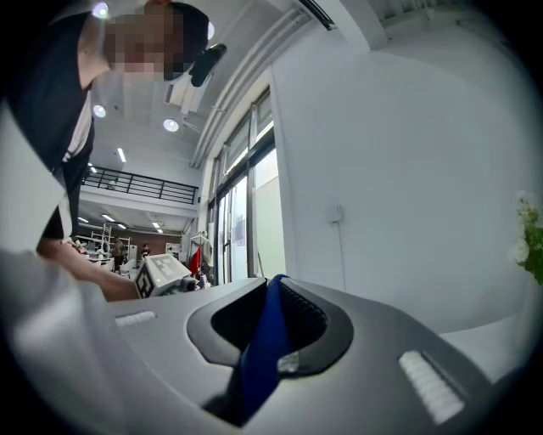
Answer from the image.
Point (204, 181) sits 411.1 cm from the camera.
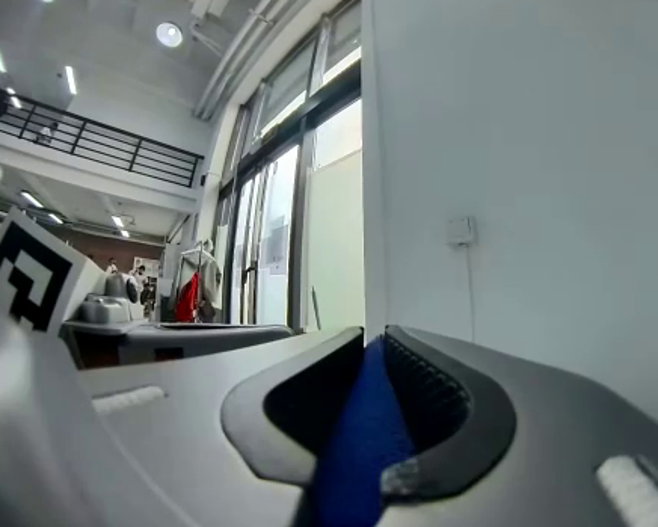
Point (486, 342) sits 52.8 cm from the camera.
